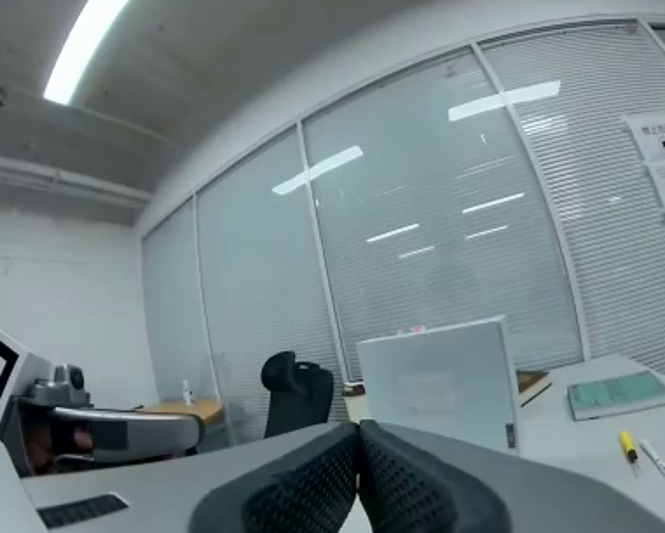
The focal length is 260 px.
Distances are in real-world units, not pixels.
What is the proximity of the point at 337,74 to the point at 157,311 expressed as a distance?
2.473 metres

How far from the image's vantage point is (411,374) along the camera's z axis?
1.223 ft

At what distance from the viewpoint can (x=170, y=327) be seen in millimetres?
2138

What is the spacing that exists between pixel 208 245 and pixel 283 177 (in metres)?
0.808

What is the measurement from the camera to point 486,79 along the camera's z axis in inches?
43.09

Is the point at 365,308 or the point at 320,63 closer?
the point at 365,308

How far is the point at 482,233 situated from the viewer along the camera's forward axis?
3.430ft

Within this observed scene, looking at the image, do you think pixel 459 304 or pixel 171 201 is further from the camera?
pixel 171 201

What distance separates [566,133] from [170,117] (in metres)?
3.325

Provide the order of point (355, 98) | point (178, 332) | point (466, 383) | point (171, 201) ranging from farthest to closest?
point (171, 201) → point (178, 332) → point (355, 98) → point (466, 383)

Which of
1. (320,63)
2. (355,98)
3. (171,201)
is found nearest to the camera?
(355,98)

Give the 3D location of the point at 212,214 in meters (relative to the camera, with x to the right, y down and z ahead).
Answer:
(-0.934, -0.413, 1.975)

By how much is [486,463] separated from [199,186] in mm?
2435

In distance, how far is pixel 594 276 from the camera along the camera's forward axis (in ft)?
2.566

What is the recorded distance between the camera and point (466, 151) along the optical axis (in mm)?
1114

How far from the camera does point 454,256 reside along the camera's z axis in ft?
3.598

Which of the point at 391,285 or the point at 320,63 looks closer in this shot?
the point at 391,285

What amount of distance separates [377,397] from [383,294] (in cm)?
85.5

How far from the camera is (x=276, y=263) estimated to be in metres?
1.586

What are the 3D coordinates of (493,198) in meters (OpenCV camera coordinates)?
(0.701, -0.314, 1.036)

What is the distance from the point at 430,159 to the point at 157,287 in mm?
2510

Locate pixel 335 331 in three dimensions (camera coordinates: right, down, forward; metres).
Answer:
(0.016, 0.332, 1.329)

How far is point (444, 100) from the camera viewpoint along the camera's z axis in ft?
3.919
